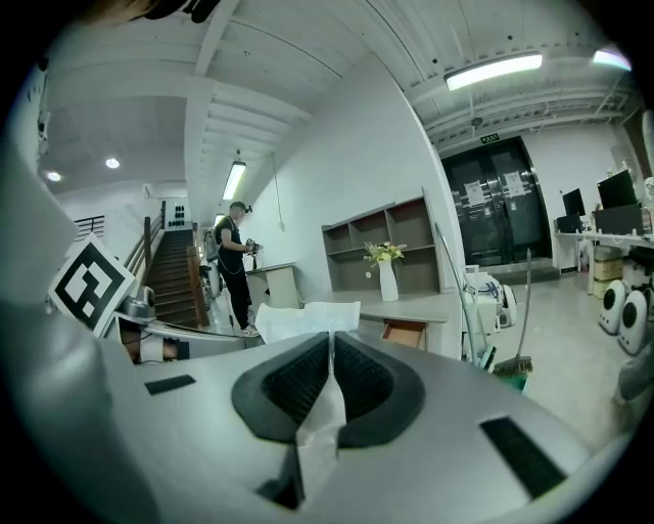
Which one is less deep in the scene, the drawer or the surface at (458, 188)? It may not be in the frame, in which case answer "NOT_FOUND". The drawer
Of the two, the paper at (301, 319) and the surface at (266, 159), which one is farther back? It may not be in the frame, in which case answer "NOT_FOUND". The surface at (266, 159)
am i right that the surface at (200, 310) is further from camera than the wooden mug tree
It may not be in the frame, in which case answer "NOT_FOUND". NOT_FOUND
